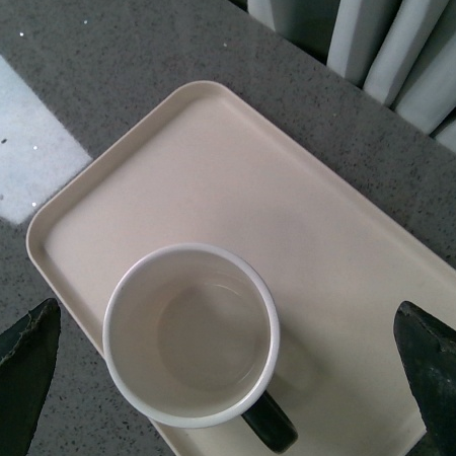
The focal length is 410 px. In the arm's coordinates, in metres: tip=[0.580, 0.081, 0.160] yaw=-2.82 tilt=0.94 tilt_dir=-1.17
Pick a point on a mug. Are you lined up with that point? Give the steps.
Mug: at (191, 332)
Where the gripper would land, going straight down: (232, 367)
Offset right in the image ≈ -0.030 m
Offset up in the image ≈ 0.025 m
Image right, in the arm's axes = (cos(yaw), sin(yaw)) = (cos(-2.82), sin(-2.82)) = (-0.949, -0.316)
Image up, in the arm's axes = (-sin(yaw), cos(yaw)) = (0.316, -0.949)
Move = offset right * image right + offset up * image up = -0.030 * (-0.949, -0.316) + 0.025 * (0.316, -0.949) = (0.036, -0.014) m
New position = tip + move = (0.580, 0.081) + (0.036, -0.014) = (0.616, 0.067) m
Distance to move = sqrt(0.036^2 + (-0.014)^2) = 0.039 m
Lined up (within 0.02 m)? 0.039 >= 0.02, so no
